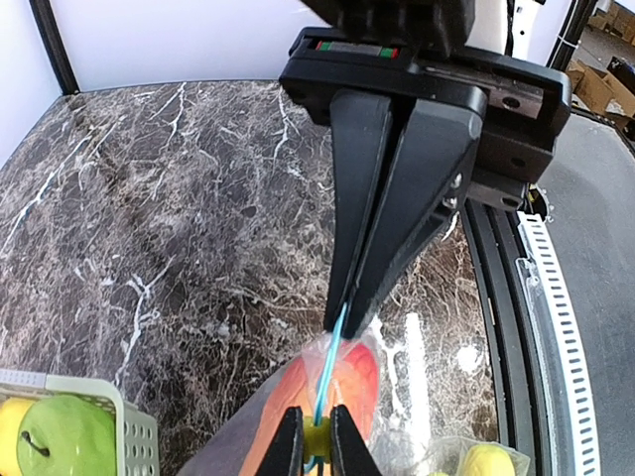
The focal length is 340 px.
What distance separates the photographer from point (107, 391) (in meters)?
0.171

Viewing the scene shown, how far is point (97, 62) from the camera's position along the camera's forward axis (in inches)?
21.90

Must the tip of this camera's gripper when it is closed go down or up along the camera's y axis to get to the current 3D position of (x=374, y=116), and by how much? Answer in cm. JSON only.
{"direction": "up", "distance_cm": 9.1}

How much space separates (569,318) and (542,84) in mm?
330

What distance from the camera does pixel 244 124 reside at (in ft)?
1.485

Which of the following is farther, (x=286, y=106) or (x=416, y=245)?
(x=286, y=106)

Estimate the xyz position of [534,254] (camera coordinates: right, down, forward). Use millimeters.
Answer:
(265, 17, 340)

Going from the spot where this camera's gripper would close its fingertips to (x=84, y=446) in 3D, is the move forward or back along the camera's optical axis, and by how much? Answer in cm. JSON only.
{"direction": "forward", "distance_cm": 4.3}

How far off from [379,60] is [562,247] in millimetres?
393

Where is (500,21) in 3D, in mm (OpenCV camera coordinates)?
(57, -65, 76)

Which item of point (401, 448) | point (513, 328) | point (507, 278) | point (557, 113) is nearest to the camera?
point (557, 113)

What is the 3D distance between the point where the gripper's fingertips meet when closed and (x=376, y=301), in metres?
0.043

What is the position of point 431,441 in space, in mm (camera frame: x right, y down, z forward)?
(100, 165, 233)

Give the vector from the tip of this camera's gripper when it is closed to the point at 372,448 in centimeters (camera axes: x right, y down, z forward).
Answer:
(4.8, 11.1, 13.8)

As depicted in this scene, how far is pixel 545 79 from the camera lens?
0.257ft

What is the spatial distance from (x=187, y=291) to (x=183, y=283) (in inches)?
0.40

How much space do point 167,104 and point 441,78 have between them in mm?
505

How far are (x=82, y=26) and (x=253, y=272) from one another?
627 millimetres

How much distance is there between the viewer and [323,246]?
0.340 metres

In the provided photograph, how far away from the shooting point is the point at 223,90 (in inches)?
19.97

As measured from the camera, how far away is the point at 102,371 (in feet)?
0.829

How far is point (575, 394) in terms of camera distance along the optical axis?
244mm

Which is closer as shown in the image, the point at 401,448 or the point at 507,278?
the point at 401,448

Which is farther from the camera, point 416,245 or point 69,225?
point 69,225

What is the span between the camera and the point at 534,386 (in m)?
0.255

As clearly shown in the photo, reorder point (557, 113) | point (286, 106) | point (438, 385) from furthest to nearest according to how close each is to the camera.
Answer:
point (286, 106) > point (438, 385) > point (557, 113)

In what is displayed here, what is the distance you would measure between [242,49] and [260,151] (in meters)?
0.274
